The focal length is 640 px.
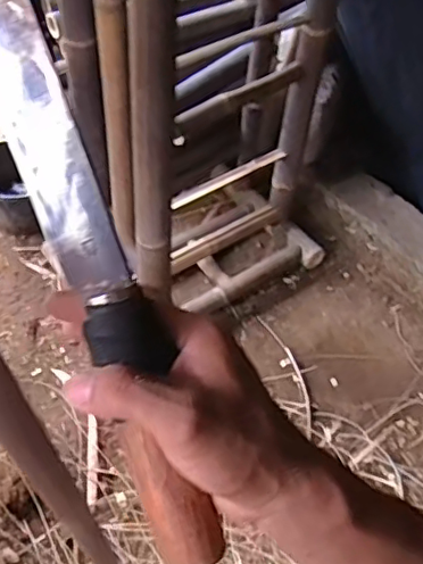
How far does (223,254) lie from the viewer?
2.007m

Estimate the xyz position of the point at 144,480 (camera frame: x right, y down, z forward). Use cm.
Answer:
(-3.1, 9.3, 30.6)

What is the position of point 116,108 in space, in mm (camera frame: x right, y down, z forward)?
(-161, -294, 1057)

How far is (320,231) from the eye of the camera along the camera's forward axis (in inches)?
82.51

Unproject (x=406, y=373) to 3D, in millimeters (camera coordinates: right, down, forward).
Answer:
(533, 248, 1786)

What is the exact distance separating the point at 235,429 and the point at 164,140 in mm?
785

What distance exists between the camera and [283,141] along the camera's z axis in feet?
5.646

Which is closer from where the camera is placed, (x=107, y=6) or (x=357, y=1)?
(x=107, y=6)

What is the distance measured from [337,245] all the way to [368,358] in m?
0.372

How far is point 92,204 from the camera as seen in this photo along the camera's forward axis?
28.7cm

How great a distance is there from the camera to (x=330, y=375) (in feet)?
5.739

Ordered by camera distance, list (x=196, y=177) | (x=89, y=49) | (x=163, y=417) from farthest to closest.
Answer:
(x=196, y=177), (x=89, y=49), (x=163, y=417)

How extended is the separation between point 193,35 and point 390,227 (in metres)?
0.851

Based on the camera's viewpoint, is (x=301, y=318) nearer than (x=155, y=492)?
No

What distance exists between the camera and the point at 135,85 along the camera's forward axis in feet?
3.061

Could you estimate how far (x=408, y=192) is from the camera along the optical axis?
2111 millimetres

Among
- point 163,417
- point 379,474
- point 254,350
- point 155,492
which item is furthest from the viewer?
point 254,350

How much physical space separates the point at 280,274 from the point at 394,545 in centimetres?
160.2

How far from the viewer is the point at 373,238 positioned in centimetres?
201.5

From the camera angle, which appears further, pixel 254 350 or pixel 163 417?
pixel 254 350

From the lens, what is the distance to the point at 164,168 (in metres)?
1.049

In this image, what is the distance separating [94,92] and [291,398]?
3.107ft

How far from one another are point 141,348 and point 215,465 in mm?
61
